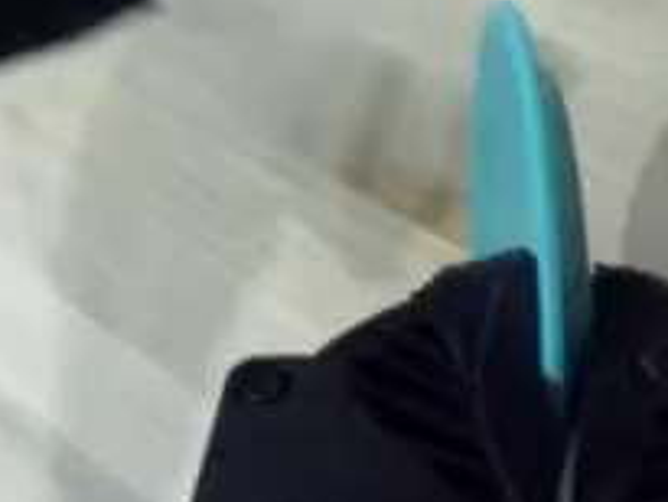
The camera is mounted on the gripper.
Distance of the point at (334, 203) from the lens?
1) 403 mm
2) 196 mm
1)
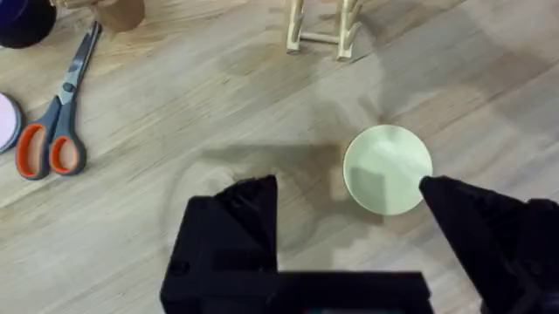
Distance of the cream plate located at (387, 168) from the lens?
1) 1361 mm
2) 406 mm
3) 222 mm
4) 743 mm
2)
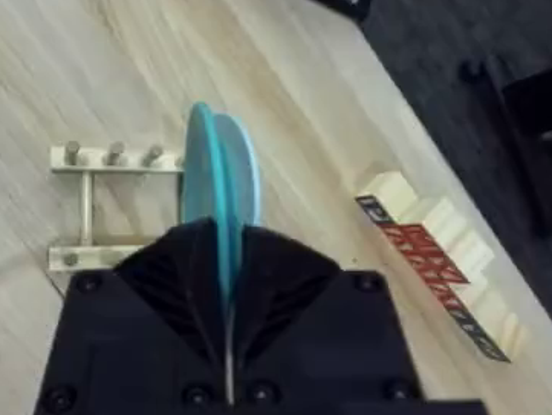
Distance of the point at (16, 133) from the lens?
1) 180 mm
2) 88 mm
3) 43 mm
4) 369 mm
4)
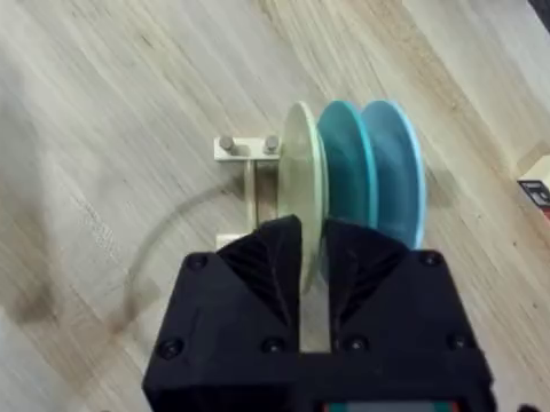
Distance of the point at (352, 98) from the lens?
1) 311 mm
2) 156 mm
1)
